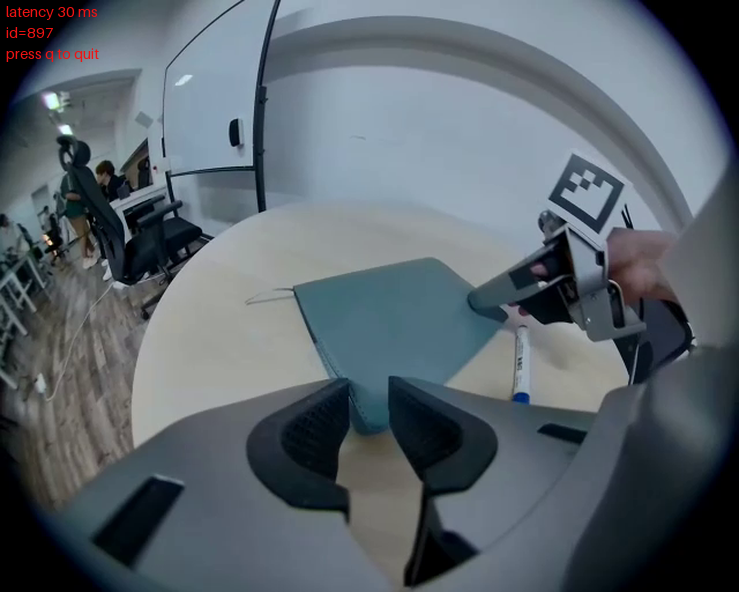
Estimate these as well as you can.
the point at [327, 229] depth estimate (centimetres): 33.8
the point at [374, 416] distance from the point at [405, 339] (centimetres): 6.4
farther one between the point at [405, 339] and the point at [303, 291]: point at [303, 291]
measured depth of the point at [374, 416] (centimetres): 10.5
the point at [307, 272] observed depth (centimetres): 22.0
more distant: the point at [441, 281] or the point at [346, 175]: point at [346, 175]
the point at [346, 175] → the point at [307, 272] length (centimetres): 76.7
